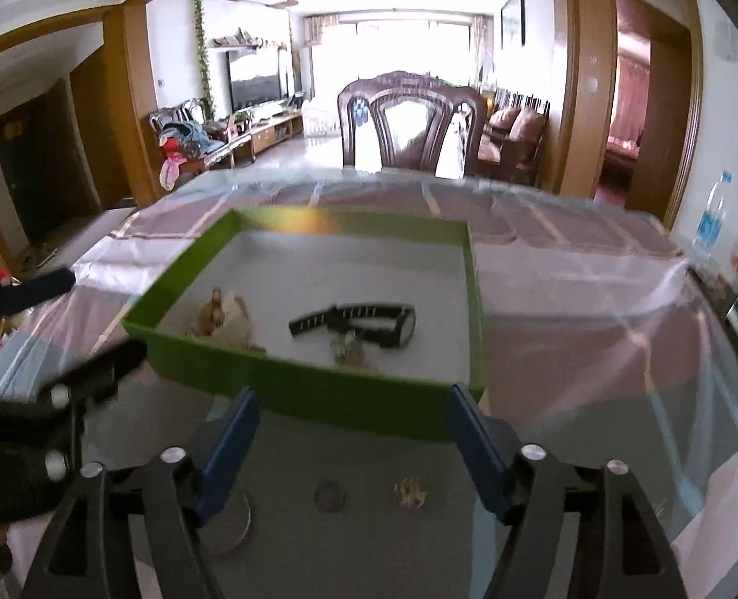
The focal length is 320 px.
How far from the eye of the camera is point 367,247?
1.156 feet

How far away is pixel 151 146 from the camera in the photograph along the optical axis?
232.1 centimetres

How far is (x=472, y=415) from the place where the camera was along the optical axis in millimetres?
91

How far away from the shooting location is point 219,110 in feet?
10.296

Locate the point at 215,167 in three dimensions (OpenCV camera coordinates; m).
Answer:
(-1.593, -1.399, 2.843)

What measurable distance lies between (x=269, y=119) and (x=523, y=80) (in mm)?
3306

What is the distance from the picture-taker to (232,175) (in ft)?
2.219

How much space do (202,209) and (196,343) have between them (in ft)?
1.500

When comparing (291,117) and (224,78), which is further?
(291,117)

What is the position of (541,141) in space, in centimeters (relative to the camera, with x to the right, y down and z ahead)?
(132.8, -120.9, 194.2)

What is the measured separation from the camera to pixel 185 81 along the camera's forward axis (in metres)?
2.488

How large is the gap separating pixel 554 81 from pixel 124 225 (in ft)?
8.091

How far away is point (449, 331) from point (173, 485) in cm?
26.3

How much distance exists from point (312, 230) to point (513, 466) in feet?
1.067

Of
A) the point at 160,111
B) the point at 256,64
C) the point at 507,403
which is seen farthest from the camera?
the point at 256,64

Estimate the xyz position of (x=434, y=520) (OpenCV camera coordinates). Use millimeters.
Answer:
(44, 141, 164)

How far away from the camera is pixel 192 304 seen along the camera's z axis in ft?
0.956

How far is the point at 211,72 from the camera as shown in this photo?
2.743 metres

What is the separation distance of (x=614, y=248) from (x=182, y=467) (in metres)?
0.610

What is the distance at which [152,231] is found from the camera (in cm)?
48.4

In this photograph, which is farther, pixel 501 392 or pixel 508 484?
pixel 501 392

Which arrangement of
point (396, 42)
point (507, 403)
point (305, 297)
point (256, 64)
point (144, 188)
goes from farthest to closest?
point (396, 42), point (256, 64), point (144, 188), point (305, 297), point (507, 403)

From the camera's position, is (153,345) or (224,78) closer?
(153,345)
